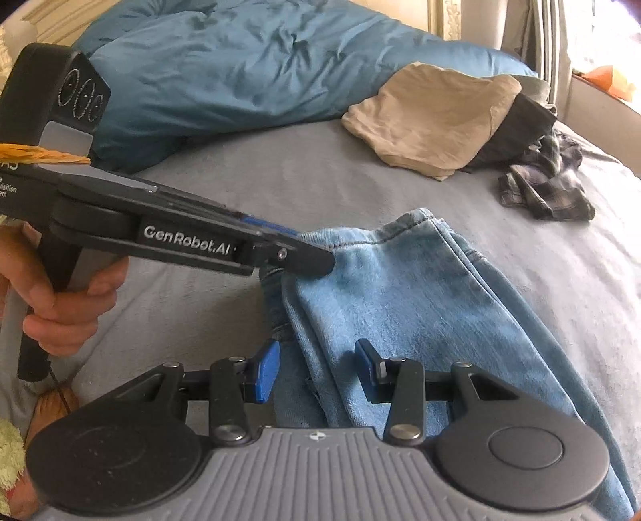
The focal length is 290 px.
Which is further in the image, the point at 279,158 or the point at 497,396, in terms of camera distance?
the point at 279,158

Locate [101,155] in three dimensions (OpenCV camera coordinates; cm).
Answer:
(-39.9, -21.8, 41.2)

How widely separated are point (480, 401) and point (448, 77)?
1.764 ft

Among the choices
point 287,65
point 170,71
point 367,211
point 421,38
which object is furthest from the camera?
point 421,38

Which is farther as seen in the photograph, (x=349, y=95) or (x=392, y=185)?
(x=349, y=95)

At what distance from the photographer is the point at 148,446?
46 mm

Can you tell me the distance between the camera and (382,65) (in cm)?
46.4

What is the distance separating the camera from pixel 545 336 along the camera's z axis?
0.503 feet

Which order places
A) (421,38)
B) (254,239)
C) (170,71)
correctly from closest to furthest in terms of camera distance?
(254,239)
(170,71)
(421,38)

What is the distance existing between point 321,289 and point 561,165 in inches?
17.63

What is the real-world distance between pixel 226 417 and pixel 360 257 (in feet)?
0.488

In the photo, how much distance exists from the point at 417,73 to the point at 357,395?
55.1cm

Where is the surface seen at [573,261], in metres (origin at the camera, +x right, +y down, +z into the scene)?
(0.270, -0.013, 0.229)

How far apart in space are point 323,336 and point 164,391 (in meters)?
0.088

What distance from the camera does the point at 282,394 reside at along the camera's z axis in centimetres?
14.2

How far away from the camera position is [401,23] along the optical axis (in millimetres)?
631

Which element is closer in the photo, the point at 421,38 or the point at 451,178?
the point at 451,178

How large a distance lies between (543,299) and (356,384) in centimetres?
19.4

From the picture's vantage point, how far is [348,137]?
43.8 cm

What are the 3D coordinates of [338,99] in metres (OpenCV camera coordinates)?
(0.039, -0.317, 0.478)

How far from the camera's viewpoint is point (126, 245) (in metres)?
0.086

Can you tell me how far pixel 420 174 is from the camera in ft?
1.175

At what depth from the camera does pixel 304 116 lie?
47.9cm
